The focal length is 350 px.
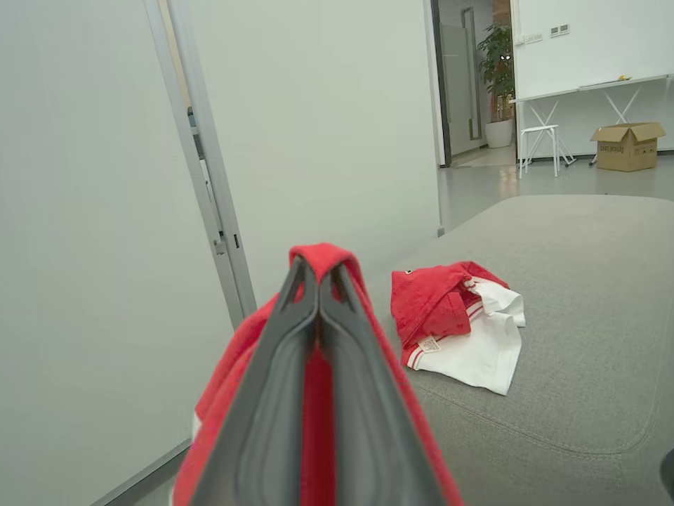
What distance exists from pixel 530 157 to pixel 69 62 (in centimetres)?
410.1

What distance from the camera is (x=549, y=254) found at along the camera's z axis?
2.486 feet

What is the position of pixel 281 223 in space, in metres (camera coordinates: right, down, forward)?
(-0.149, -0.080, 0.915)

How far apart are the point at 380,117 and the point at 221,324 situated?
2.724ft

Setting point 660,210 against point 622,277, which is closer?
point 622,277

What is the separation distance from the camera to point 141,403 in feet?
2.289

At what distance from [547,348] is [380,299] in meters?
0.278

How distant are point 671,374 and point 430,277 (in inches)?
12.52

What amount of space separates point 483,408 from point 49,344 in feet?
2.304

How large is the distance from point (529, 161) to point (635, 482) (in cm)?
408.5

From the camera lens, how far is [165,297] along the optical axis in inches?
28.04

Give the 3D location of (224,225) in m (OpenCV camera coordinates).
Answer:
(-0.266, -0.064, 0.796)

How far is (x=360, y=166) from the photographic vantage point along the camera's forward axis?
111.6cm

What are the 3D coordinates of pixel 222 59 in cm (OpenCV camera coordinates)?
(-25.6, -43.7, 74.3)

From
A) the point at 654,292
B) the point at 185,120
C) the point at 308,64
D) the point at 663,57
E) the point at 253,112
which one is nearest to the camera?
the point at 654,292

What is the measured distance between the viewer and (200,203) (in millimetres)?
747

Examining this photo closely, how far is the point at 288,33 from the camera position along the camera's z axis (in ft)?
2.818

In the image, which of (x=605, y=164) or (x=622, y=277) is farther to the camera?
(x=605, y=164)

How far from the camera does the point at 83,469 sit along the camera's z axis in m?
0.627

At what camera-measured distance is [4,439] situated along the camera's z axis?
1.735 ft

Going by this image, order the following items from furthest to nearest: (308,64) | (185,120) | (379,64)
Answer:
(379,64) → (308,64) → (185,120)

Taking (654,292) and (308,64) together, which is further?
(308,64)

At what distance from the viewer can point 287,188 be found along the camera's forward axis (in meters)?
0.916
